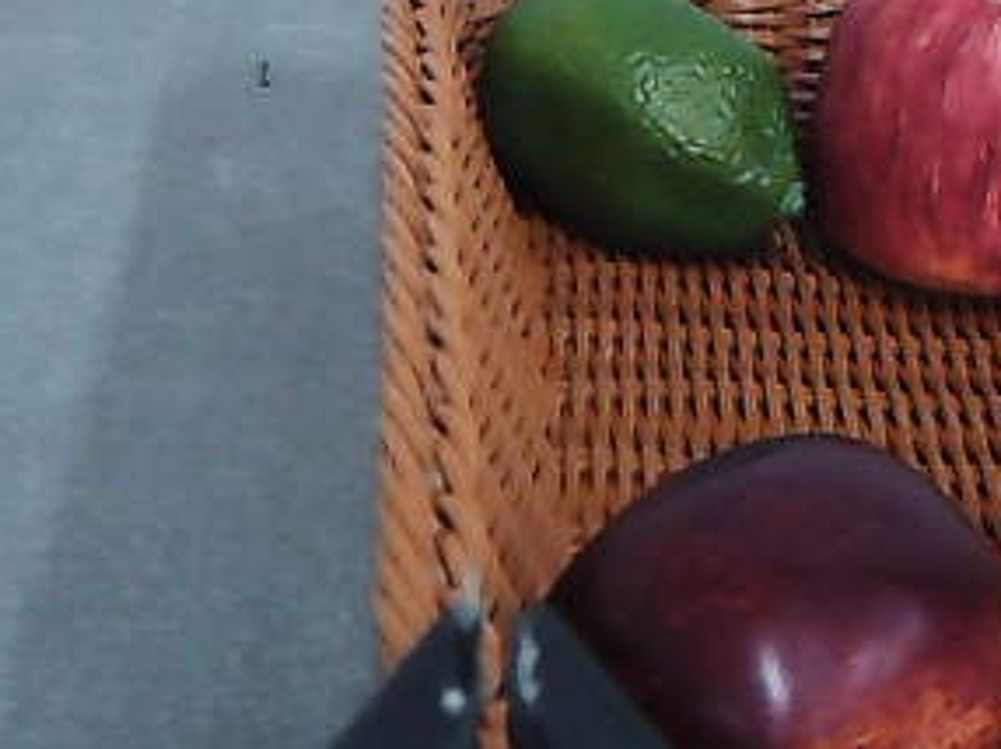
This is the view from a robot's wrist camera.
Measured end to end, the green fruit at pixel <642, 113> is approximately eighty-three millimetres.
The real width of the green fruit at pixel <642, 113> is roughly fifty-nine millimetres.
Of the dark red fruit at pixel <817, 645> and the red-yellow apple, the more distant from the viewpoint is the red-yellow apple.
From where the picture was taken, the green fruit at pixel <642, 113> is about three hundred fifty millimetres away.
